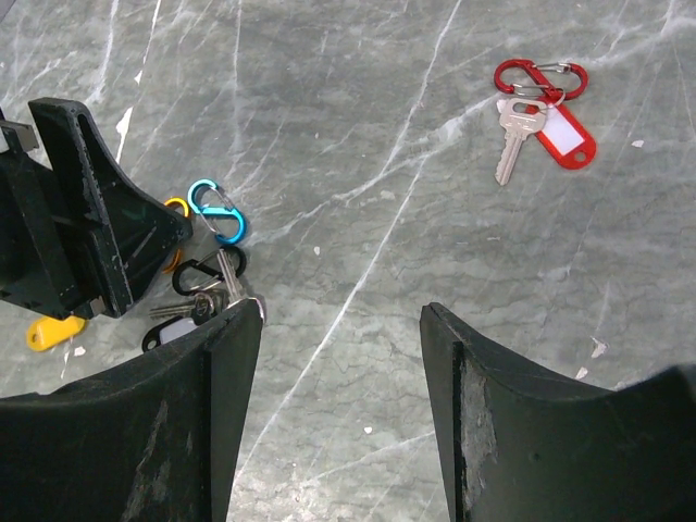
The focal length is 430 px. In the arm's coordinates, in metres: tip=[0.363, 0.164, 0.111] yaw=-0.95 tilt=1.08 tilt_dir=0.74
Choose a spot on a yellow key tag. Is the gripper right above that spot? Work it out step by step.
Yellow key tag: pixel (47, 332)
Going straight down, the gripper lands at: (390, 319)
Offset right in the picture ≈ -0.237 m
Offset up in the picture ≈ -0.008 m
Picture right, in the arm's axes = (cos(yaw), sin(yaw)) = (cos(-0.95), sin(-0.95)) = (0.582, -0.813)
Picture up, in the arm's axes = (-sin(yaw), cos(yaw)) = (0.813, 0.582)
Move = offset right * picture right + offset up * picture up = -0.237 * (0.582, -0.813) + (-0.008) * (0.813, 0.582) = (-0.144, 0.188) m
Goal = tip + move = (0.363, 0.164) + (-0.144, 0.188) = (0.219, 0.352) m
Distance to move = sqrt((-0.144)^2 + 0.188^2) = 0.237 m
Lined up (within 0.02 m)? 0.237 >= 0.02, so no
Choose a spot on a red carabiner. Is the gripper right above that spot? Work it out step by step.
Red carabiner: pixel (551, 92)
Going straight down, the gripper lands at: (390, 319)
Offset right in the picture ≈ 0.096 m
Offset up in the picture ≈ 0.128 m
Picture right, in the arm's axes = (cos(yaw), sin(yaw)) = (cos(-0.95), sin(-0.95)) = (0.582, -0.813)
Picture up, in the arm's axes = (-sin(yaw), cos(yaw)) = (0.813, 0.582)
Move = offset right * picture right + offset up * picture up = 0.096 * (0.582, -0.813) + 0.128 * (0.813, 0.582) = (0.160, -0.004) m
Goal = tip + move = (0.363, 0.164) + (0.160, -0.004) = (0.523, 0.160) m
Distance to move = sqrt(0.160^2 + (-0.004)^2) = 0.160 m
Lined up (within 0.02 m)? 0.160 >= 0.02, so no
